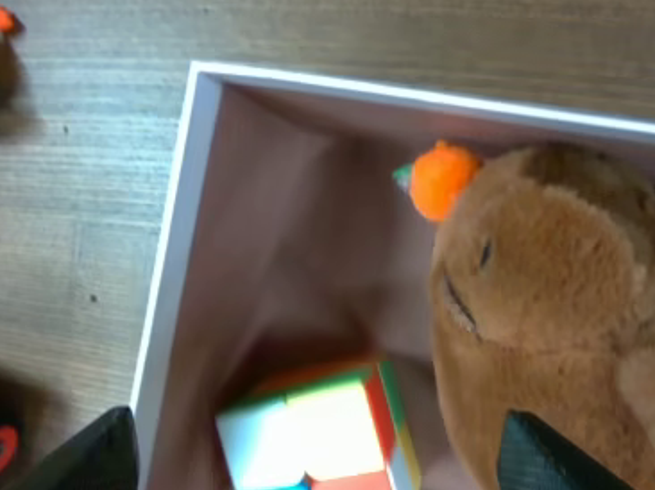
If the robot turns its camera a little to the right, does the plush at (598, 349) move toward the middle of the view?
Yes
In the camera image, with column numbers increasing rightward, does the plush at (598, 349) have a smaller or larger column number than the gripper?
Larger
